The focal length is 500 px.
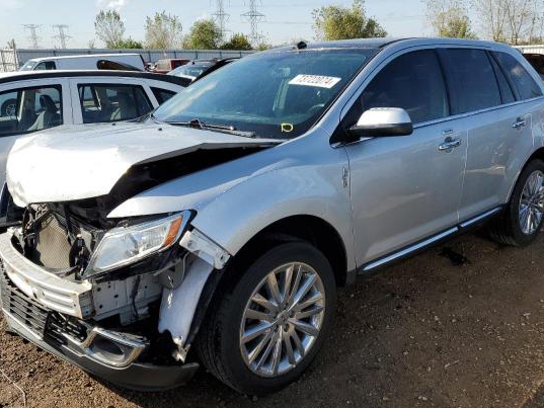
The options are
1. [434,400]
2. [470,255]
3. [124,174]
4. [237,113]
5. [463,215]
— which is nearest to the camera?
[124,174]

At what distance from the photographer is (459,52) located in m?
3.86

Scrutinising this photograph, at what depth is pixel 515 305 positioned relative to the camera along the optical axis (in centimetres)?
360

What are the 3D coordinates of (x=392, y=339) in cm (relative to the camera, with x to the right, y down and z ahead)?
(77, 87, 316)

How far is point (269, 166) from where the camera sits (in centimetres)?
247

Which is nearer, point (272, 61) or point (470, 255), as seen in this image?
point (272, 61)

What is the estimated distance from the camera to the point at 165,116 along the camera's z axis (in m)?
3.46

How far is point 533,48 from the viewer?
28099mm

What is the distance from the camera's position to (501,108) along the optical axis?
4054 mm

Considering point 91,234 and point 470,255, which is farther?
point 470,255

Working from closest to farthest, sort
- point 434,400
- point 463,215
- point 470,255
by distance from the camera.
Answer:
point 434,400, point 463,215, point 470,255

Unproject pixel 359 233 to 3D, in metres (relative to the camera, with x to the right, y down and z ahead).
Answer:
(0.51, 0.17, 2.91)

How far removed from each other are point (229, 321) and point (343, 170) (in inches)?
41.5

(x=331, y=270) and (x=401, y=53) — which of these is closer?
(x=331, y=270)

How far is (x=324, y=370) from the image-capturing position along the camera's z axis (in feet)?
9.37

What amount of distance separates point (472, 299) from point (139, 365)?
8.48 feet

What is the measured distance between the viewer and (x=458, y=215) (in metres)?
3.74

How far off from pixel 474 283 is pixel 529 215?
117 cm

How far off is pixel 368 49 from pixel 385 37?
0.35 meters

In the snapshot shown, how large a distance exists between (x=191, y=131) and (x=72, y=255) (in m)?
0.94

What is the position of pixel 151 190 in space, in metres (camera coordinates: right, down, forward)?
(-0.54, -0.06, 2.21)

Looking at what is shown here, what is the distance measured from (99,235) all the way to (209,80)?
1.90 metres

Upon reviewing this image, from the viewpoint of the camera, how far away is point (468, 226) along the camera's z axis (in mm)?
3850
